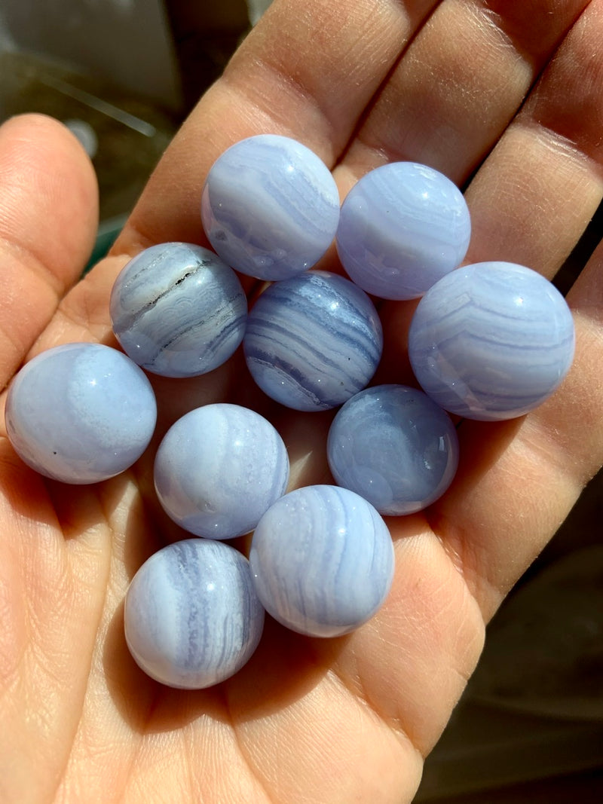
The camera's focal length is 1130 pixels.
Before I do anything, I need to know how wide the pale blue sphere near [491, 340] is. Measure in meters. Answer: About 0.022 metres, judging by the image.
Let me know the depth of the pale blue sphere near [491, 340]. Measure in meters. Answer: Its depth is about 0.148 metres.
